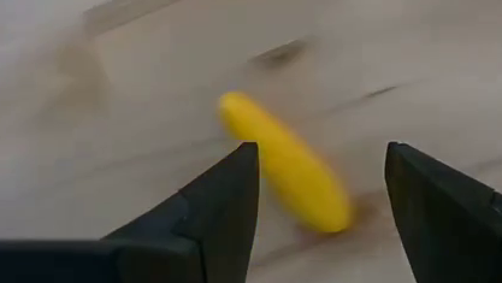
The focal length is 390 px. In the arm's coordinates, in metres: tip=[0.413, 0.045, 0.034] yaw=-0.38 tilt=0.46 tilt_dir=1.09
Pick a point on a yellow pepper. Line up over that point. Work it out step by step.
Yellow pepper: pixel (288, 165)
Going straight down, the gripper lands at: (311, 152)
Error right in the image ≈ -0.009 m
Error up in the image ≈ -0.005 m
Image right, in the arm's axes = (cos(yaw), sin(yaw)) = (cos(-0.38), sin(-0.38)) = (0.929, -0.371)
Image up, in the arm's axes = (-sin(yaw), cos(yaw)) = (0.371, 0.929)
Move = error right × image right + error up × image up = -0.009 × (0.929, -0.371) + (-0.005) × (0.371, 0.929) = (-0.010, -0.001) m
Goal = tip + move = (0.413, 0.045) + (-0.010, -0.001) = (0.403, 0.044) m
Length of the move = √((-0.010)² + (-0.001)²) = 0.010 m
Lined up already (within 0.02 m)? 0.010 < 0.02, so yes
